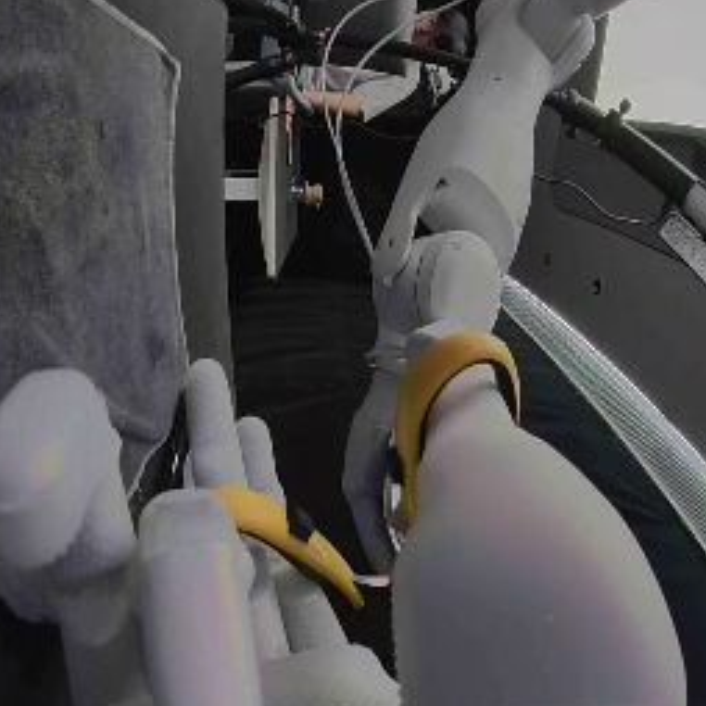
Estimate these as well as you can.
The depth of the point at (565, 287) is 2.14 metres.
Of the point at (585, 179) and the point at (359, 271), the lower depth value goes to the point at (585, 179).
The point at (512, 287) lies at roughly 2.72 metres from the camera.
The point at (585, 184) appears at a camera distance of 1.93 metres.
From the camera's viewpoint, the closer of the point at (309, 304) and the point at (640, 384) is the point at (640, 384).
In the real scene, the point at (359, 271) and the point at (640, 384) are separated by 1.92 metres, point to point.
